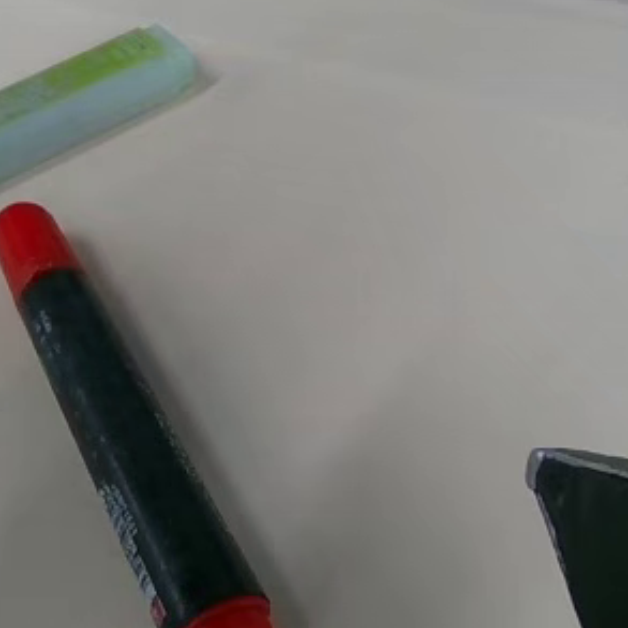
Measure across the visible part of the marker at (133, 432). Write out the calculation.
Physical span ≈ 1.9 cm
Opposite edges: (84, 460), (163, 417)
Apparent span = √((163 - 84)² + (460 - 417)²) = 90 px
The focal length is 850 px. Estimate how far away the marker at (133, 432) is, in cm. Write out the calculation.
Distance from the camera = focal length × physical span / apparent span = 850 × 1.9 / 90 = 17.9 cm
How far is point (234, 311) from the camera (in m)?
0.21
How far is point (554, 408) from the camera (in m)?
0.18
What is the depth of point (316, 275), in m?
0.21
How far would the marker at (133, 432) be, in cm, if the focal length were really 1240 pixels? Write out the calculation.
Distance from the camera = focal length × physical span / apparent span = 1240 × 1.9 / 90 = 26.2 cm
